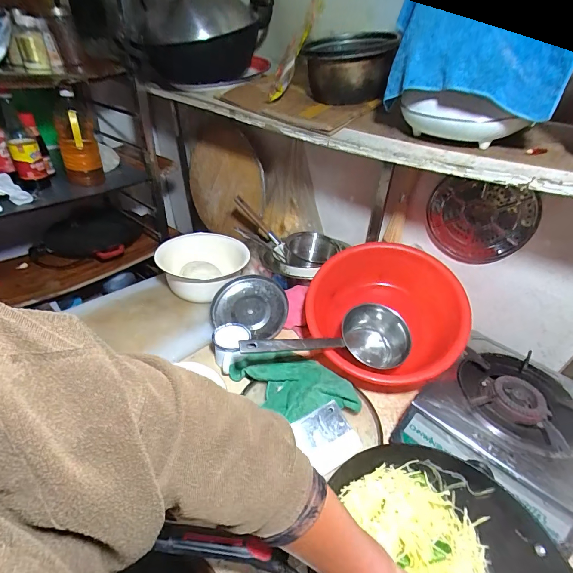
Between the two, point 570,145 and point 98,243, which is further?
point 98,243

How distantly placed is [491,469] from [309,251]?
766 mm

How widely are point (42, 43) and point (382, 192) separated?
112.3 centimetres

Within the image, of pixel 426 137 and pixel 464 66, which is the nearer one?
pixel 464 66

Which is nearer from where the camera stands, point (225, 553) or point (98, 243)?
point (225, 553)

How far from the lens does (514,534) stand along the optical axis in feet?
1.536

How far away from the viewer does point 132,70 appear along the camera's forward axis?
1044mm

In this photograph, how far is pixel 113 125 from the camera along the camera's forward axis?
1.415 metres

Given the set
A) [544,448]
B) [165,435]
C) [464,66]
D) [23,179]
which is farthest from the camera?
[23,179]

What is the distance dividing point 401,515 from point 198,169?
1337mm

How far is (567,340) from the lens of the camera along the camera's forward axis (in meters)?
0.843

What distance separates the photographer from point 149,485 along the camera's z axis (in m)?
0.218

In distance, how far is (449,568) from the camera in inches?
17.28

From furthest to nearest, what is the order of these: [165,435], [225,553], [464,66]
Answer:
1. [464,66]
2. [225,553]
3. [165,435]

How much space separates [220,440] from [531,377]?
28.61 inches

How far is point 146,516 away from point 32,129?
1.215 meters

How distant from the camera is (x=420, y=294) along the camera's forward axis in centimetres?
85.1

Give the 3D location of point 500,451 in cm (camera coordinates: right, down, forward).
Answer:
(35.7, 27.7, 56.9)

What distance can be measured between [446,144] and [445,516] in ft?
1.986

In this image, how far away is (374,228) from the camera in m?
1.062

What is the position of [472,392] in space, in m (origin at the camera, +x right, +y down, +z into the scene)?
(0.367, 0.209, 0.672)

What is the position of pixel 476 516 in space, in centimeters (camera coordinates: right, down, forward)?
(27.9, 33.7, 49.8)

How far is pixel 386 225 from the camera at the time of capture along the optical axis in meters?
1.000
